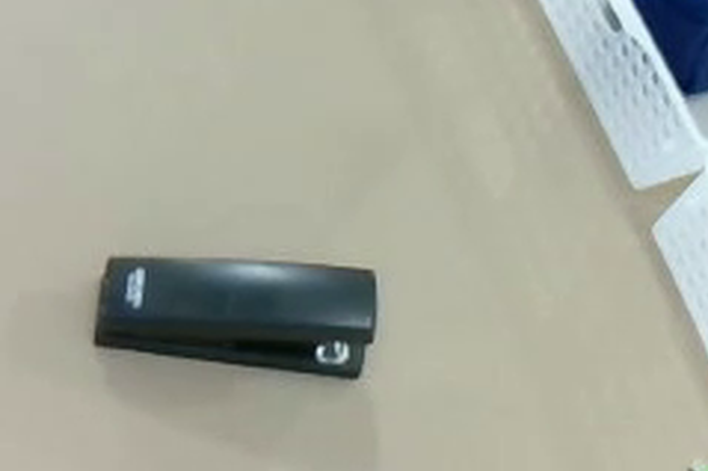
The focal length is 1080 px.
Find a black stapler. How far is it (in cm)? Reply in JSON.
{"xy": [253, 315], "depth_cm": 42.7}
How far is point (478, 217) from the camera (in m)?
0.529
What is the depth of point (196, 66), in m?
0.525
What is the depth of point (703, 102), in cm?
59.8
